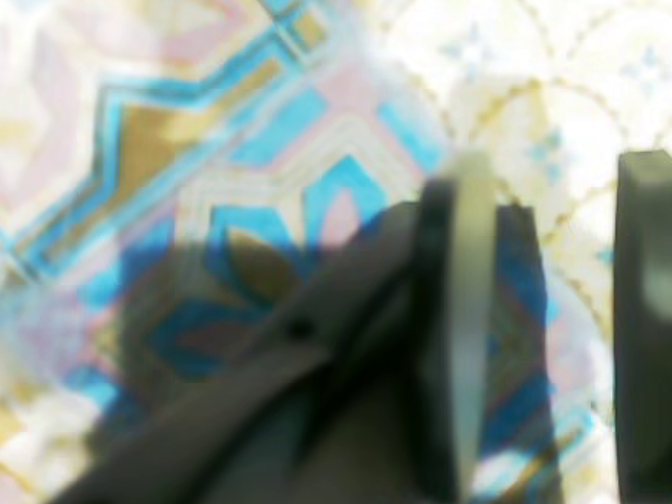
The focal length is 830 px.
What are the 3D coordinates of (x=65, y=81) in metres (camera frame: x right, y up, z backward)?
(-0.049, 0.033, -0.182)

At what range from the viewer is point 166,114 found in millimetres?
181

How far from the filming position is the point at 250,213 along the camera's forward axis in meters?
0.181

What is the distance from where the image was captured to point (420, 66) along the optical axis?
0.582 feet

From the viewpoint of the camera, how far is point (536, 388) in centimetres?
18.1

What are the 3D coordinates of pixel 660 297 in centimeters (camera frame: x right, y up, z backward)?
(3.4, -0.5, -8.4)

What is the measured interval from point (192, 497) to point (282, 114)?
119 millimetres

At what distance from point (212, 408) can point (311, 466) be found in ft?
0.037

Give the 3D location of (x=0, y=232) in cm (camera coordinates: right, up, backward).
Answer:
(-6.1, 0.4, -18.4)

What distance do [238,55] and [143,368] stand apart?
0.065 m

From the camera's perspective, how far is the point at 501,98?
6.96 inches

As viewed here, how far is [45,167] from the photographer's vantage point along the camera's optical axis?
183 millimetres

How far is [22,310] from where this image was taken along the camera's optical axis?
0.607ft

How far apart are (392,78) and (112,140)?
5.5 cm

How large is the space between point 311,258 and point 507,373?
4.8 centimetres

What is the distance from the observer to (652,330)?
8.4 centimetres

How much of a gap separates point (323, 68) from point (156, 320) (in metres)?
0.061

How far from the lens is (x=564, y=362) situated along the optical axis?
0.590 ft
